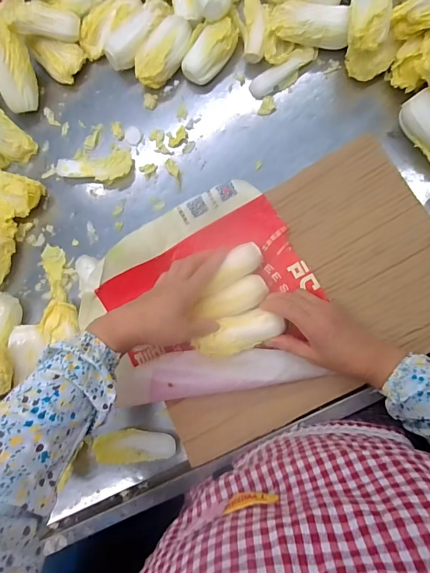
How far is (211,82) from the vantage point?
1.761ft

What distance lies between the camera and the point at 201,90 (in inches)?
21.21

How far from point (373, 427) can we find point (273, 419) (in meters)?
0.114

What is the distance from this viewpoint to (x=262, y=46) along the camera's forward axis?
495mm

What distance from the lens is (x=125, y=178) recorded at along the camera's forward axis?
0.533 m

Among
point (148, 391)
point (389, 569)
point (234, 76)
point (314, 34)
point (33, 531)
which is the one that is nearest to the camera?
point (389, 569)

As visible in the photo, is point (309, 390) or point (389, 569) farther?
point (309, 390)

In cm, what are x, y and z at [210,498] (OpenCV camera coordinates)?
(-0.3, 16.9, 28.4)

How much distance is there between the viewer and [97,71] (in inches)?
22.46

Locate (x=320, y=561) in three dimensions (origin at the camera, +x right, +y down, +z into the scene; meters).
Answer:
(0.057, 0.148, 0.191)

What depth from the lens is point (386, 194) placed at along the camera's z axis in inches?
18.10

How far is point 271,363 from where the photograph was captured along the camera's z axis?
1.424 feet

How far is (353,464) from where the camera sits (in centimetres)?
25.3

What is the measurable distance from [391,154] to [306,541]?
1.584 ft

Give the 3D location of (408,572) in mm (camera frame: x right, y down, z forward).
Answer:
(95, 141, 175)

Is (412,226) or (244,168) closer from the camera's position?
(412,226)

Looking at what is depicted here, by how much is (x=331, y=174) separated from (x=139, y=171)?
276 mm

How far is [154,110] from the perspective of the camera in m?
0.543

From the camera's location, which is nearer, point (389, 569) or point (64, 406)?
point (389, 569)

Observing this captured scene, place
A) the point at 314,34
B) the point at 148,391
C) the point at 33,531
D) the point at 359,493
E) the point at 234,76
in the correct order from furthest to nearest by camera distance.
the point at 234,76 → the point at 314,34 → the point at 148,391 → the point at 33,531 → the point at 359,493

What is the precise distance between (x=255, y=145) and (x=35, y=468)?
465mm

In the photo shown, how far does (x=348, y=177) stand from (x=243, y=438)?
360 mm

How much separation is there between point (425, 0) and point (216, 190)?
329mm
